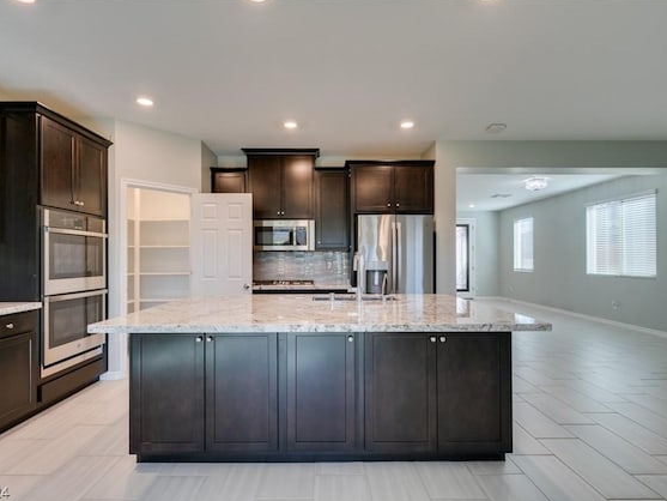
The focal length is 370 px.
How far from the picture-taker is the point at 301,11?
7.11 ft

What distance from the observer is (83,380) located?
132 inches

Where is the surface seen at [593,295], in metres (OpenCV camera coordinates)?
(5.04, 0.87, 7.27)

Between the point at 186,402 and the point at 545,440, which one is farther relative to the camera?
the point at 545,440

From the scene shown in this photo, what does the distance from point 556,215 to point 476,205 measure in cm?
193

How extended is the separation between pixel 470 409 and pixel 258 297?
1.79 m

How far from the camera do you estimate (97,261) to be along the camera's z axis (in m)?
3.59

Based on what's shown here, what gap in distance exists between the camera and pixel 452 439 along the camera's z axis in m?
2.20

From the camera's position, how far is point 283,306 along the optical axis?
2596 millimetres

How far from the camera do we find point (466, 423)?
7.24 feet

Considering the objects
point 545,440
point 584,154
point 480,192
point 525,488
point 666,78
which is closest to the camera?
point 525,488

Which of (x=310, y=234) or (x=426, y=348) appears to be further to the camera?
(x=310, y=234)

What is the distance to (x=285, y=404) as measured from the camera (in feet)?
7.08

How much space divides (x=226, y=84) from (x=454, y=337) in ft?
8.66

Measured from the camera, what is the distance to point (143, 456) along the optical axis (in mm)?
2201

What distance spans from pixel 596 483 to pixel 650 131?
13.4ft

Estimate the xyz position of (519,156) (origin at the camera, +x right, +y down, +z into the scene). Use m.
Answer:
(2.31, -1.17, 4.65)

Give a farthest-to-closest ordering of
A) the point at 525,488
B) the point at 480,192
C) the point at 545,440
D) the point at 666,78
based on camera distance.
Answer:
1. the point at 480,192
2. the point at 666,78
3. the point at 545,440
4. the point at 525,488

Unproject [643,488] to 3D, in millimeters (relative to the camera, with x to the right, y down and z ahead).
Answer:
(1693, 1300, 2048)

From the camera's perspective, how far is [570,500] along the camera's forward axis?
1.94m

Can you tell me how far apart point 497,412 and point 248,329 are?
155 centimetres

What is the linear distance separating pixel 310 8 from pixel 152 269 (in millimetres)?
4282

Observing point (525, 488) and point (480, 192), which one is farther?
point (480, 192)
